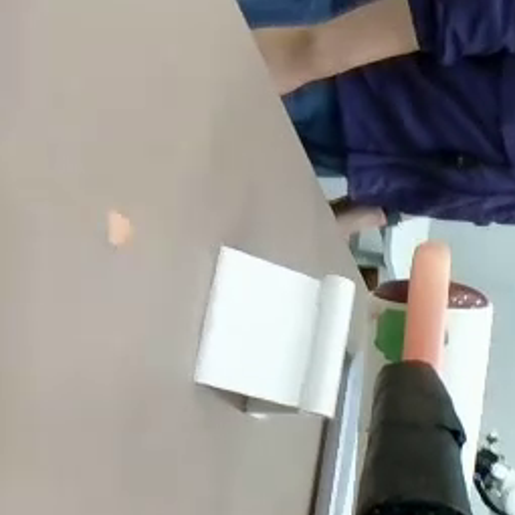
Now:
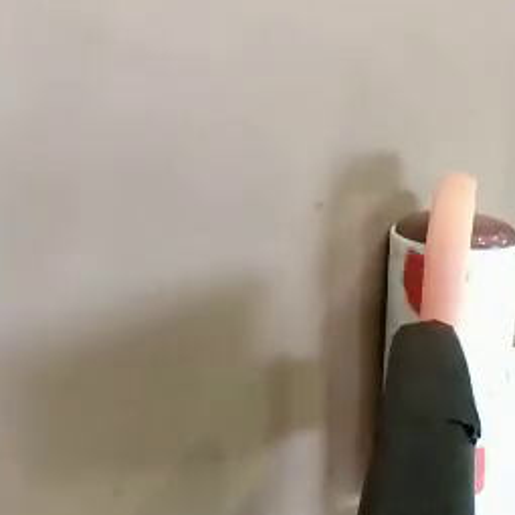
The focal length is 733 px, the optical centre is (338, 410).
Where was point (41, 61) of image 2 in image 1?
out of view
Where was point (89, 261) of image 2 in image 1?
out of view
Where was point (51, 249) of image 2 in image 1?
out of view
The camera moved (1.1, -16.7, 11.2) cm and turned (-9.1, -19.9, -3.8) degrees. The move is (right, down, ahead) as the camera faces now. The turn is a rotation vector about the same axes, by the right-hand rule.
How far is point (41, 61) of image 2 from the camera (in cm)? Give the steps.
Same point in image 1: out of view, so can't triangulate
Depth by eye ≈ 11.6 cm
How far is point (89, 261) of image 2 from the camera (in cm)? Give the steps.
Same point in image 1: out of view, so can't triangulate
Depth by eye ≈ 14.0 cm
